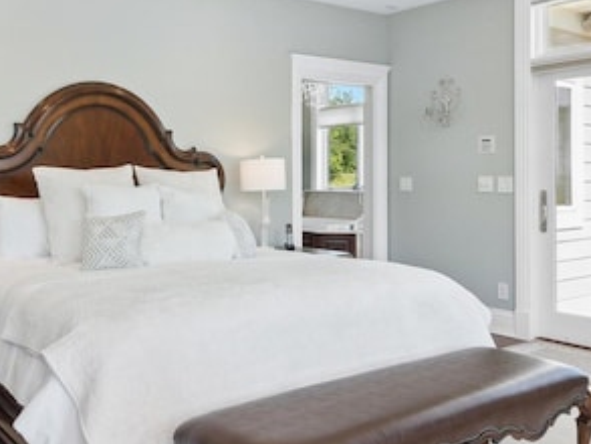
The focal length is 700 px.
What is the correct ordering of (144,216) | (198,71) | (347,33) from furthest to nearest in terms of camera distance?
(347,33) → (198,71) → (144,216)

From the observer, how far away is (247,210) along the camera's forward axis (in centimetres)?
531

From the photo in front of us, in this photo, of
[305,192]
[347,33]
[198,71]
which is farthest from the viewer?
[305,192]

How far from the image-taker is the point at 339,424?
2.02 metres

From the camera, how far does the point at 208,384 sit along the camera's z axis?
2310mm

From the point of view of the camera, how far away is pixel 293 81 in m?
5.52

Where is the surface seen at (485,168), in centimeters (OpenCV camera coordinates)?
(143, -41, 552)

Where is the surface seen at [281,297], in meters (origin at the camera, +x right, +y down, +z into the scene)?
(-0.06, 0.28, 2.66)

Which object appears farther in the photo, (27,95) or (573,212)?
(573,212)

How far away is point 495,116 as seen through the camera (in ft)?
17.8

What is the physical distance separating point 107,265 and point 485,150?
330 centimetres

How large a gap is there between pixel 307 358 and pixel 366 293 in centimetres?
44

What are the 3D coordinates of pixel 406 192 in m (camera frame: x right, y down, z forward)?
(0.92, -0.25, 6.08)

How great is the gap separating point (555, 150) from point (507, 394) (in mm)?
3170

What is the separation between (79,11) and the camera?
4298 mm

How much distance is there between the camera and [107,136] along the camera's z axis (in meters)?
4.42

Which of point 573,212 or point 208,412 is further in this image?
point 573,212

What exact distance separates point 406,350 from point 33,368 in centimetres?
147

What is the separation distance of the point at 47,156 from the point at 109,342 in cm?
232

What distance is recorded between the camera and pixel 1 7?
396cm

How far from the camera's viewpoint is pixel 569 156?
5.12 meters

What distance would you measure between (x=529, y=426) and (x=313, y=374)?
0.74 metres

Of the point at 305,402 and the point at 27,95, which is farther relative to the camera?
the point at 27,95
